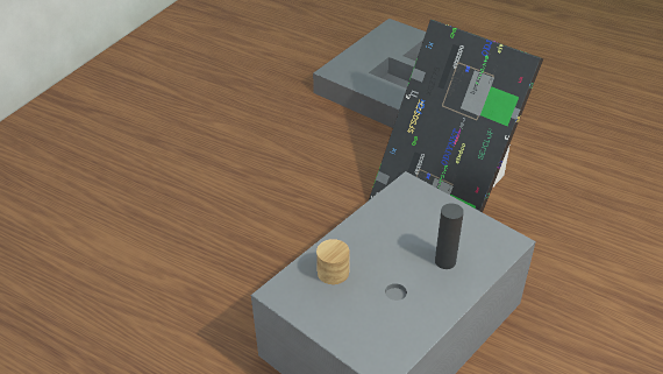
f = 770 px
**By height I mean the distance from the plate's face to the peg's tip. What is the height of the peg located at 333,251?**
2.2 centimeters

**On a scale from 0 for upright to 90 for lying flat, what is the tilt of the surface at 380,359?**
90 deg

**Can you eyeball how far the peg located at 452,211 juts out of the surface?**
4.9 centimeters

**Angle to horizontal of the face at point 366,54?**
0 deg

